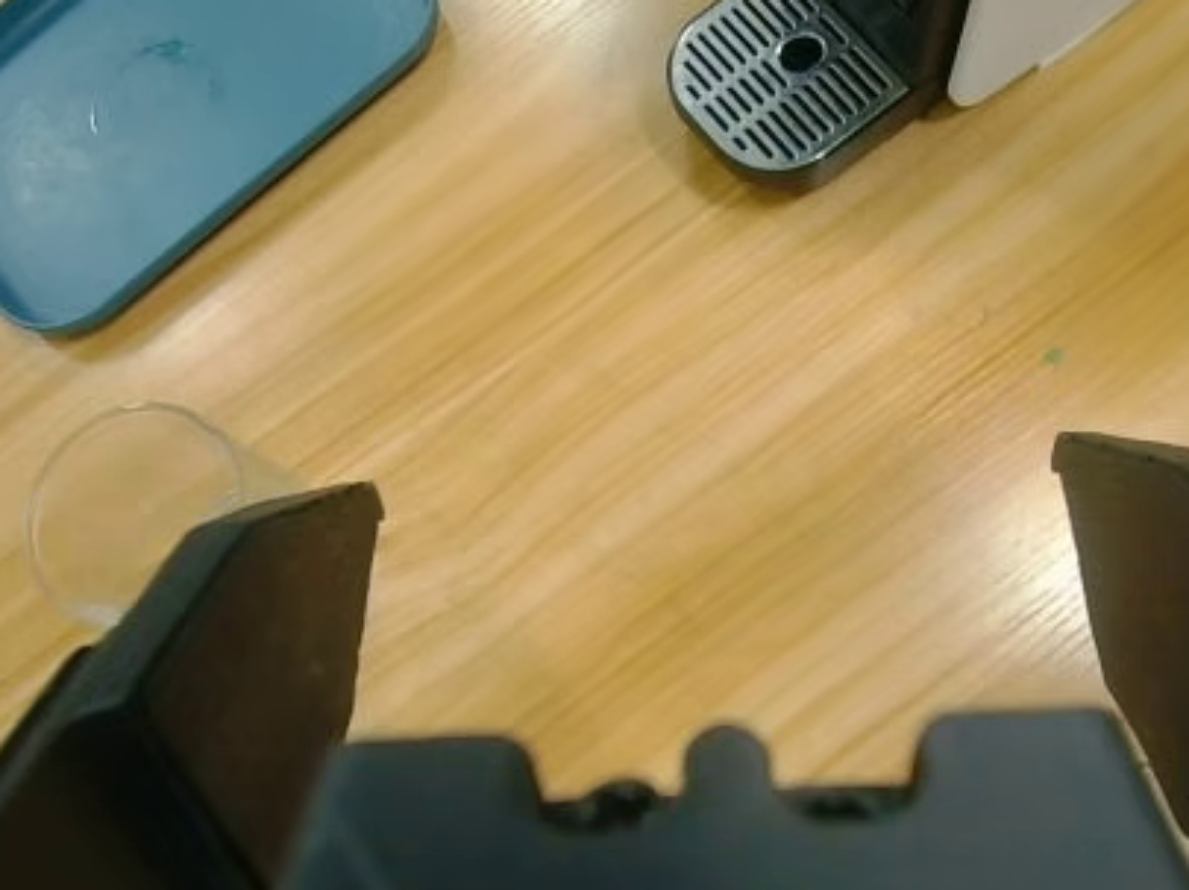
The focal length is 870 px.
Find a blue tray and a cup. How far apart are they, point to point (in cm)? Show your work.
Blue tray: at (242, 7), depth ≈ 40.3 cm
Cup: at (145, 468), depth ≈ 36.5 cm
Gap in the image plane ≈ 21.9 cm
Depth gap = 40.3 - 36.5 = 3.8 cm
Total distance = sqrt(gap in the image plane^2 + depth gap^2) = sqrt(21.9^2 + 3.8^2) = 22.2 cm
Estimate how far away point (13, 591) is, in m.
0.358
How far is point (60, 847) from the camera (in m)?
0.068
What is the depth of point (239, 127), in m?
0.390
